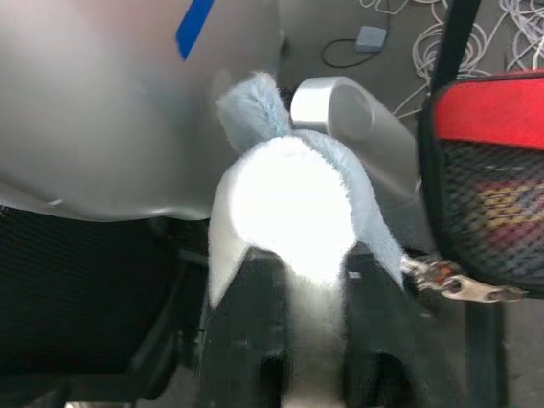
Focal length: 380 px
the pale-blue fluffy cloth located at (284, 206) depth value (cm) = 8.7
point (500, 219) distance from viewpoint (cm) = 17.2
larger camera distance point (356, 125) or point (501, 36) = point (501, 36)
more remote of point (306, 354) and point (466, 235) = point (466, 235)
